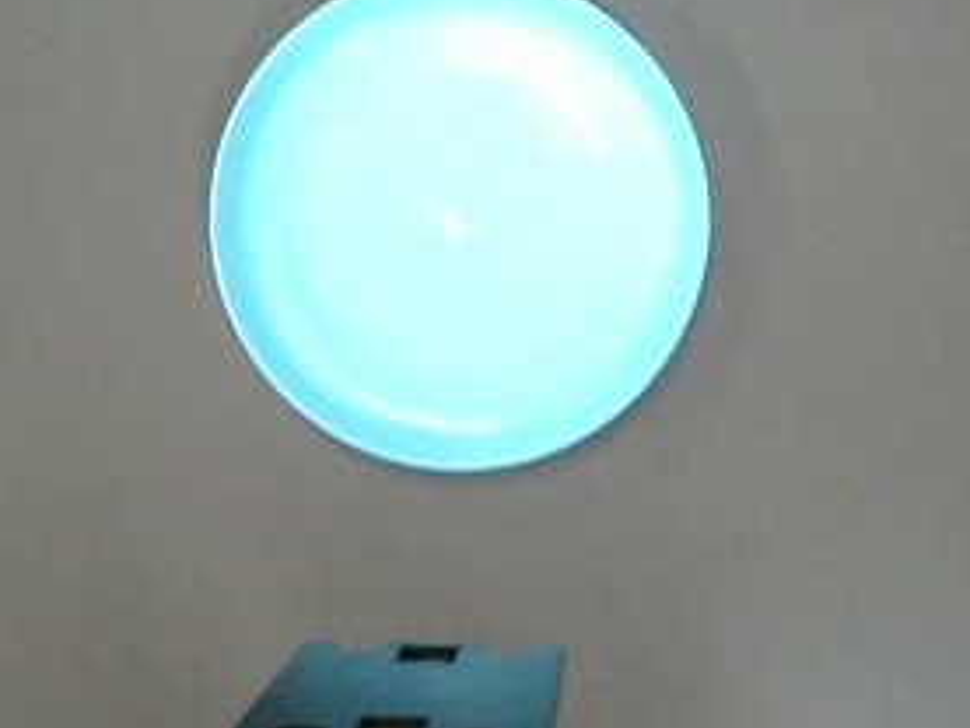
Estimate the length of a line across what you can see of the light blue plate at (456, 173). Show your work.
Real size ≈ 18.7 cm
Edges: (211, 220), (709, 220)
Size in the image = 709 - 211 = 498 px
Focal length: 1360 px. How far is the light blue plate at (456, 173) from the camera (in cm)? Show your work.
Depth = focal length · real size / size in the image = 1360 · 18.7 / 498 = 51.1 cm
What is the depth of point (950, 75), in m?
0.514
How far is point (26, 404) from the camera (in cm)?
53.6
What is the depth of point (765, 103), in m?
0.517
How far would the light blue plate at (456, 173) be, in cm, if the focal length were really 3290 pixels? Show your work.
Depth = focal length · real size / size in the image = 3290 · 18.7 / 498 = 123.5 cm
